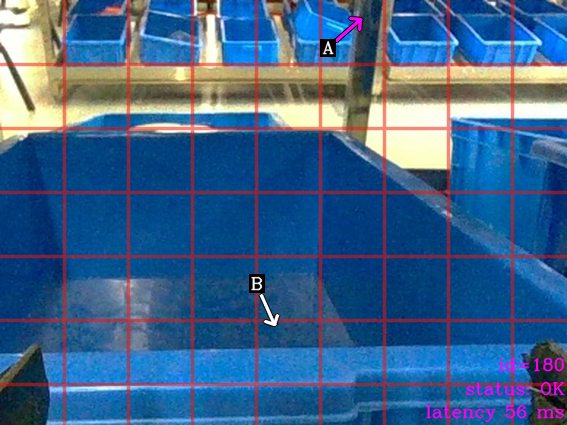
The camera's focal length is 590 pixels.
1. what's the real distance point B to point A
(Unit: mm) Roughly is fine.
591 mm
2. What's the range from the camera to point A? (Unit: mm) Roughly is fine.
974 mm
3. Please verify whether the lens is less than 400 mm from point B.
Nope
